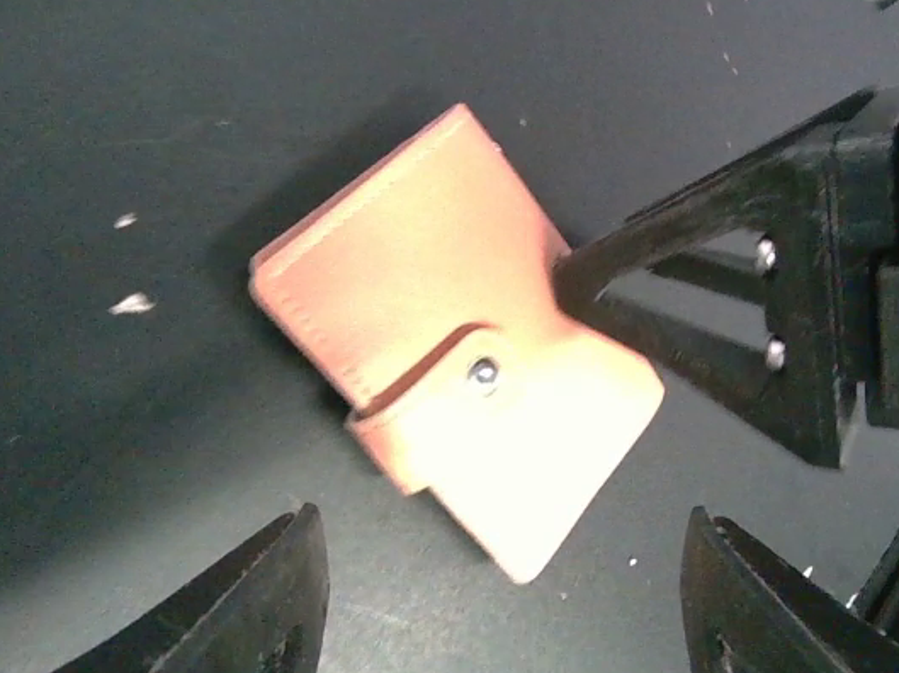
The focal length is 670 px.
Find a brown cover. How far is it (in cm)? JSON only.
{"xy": [415, 279], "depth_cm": 15.9}
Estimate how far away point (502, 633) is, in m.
0.18
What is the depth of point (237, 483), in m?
0.15
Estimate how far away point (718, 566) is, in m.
0.08
